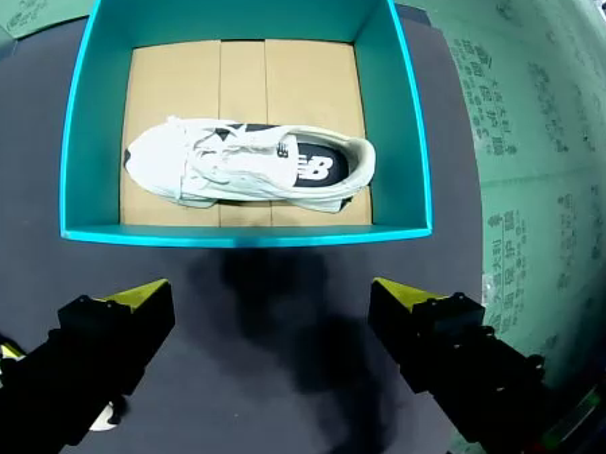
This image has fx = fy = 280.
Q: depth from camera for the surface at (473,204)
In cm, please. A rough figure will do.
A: roughly 45 cm
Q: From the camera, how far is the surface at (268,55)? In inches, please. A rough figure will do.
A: roughly 14 in
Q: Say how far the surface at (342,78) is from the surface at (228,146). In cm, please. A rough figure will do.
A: roughly 22 cm
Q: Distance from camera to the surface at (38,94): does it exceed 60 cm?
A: no
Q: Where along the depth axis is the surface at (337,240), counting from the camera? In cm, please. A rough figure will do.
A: roughly 25 cm
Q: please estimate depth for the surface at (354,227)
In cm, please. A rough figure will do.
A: roughly 34 cm
